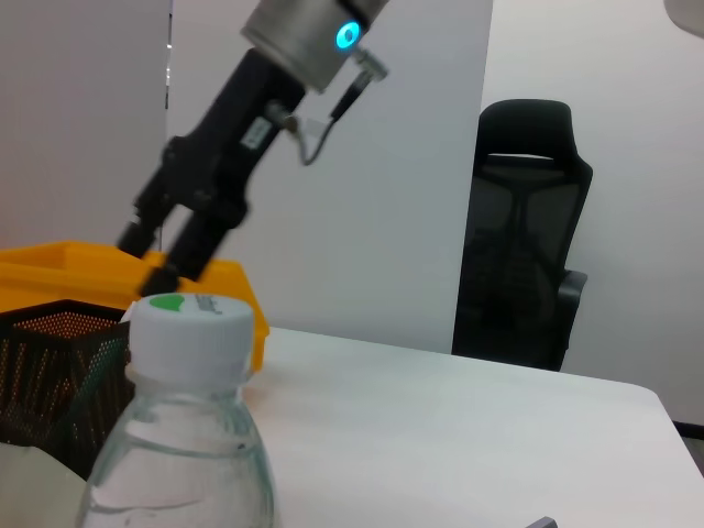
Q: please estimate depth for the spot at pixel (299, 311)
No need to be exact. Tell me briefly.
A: 883 mm from the camera.
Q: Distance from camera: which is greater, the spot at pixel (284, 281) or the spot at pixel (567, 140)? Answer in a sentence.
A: The spot at pixel (567, 140) is deeper.
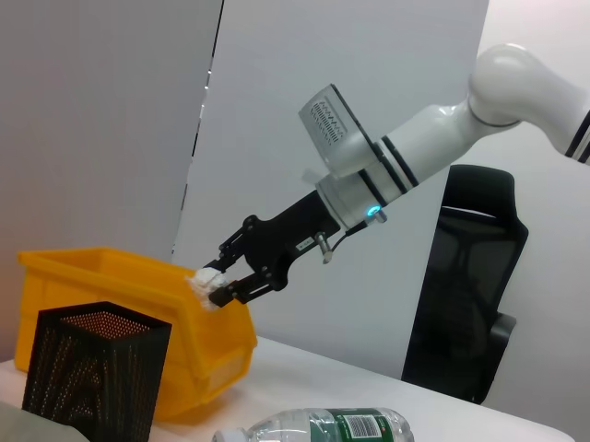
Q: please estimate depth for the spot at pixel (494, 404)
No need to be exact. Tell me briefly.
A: 2389 mm from the camera.
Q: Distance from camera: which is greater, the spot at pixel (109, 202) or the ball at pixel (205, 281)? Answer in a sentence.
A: The spot at pixel (109, 202) is deeper.
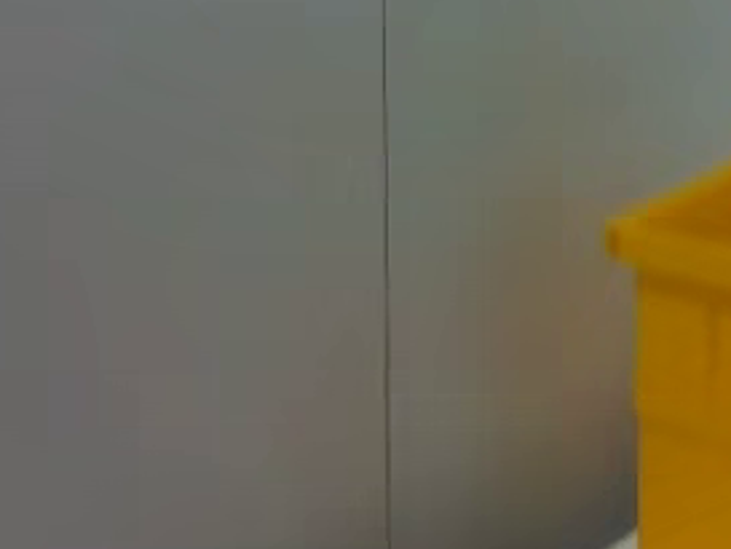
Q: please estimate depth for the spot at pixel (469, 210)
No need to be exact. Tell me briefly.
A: 497 mm from the camera.
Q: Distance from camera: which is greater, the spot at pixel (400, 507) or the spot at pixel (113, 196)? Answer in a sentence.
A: The spot at pixel (400, 507) is deeper.
